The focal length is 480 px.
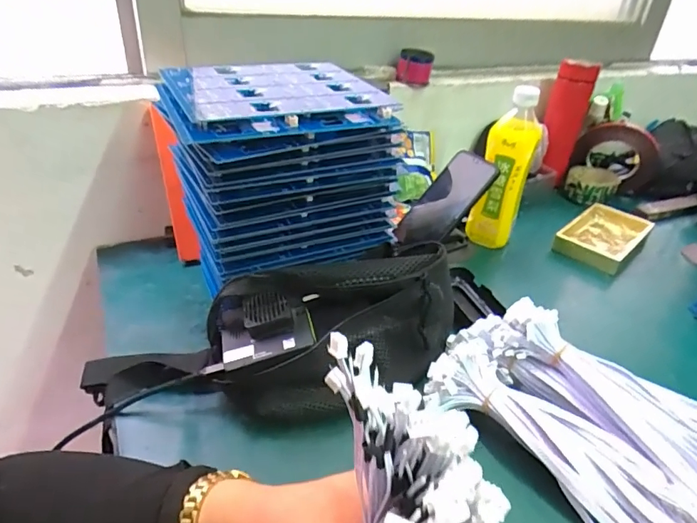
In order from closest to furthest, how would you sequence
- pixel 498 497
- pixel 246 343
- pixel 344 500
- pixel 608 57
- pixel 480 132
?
pixel 498 497 → pixel 344 500 → pixel 246 343 → pixel 480 132 → pixel 608 57

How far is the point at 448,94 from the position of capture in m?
0.748

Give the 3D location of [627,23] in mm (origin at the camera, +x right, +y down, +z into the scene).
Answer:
(535, -457, 917)

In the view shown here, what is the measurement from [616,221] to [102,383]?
766mm

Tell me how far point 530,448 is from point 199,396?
0.290m

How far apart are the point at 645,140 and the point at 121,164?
2.775ft

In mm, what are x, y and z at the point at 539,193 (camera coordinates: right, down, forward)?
(337, -120, 846)

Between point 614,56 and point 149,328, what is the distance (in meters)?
1.004

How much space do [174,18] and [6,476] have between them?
0.552m

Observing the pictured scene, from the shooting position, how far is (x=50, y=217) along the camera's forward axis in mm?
614

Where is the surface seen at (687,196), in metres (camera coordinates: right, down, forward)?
(0.617, -0.119, 0.871)

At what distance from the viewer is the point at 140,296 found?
1.845ft

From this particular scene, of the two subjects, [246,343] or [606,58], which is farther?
[606,58]

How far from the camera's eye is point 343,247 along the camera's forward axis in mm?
496

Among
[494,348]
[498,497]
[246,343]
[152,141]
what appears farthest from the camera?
[152,141]

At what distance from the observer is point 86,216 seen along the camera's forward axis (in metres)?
0.635

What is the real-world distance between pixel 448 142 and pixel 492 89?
10.8 cm

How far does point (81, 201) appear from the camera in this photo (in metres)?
0.623

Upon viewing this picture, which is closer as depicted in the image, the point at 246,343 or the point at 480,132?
the point at 246,343

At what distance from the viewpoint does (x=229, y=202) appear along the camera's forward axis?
15.68 inches

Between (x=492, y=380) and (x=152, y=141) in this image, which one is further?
(x=152, y=141)

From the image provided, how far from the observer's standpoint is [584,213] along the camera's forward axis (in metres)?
0.769

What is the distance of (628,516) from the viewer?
0.345m
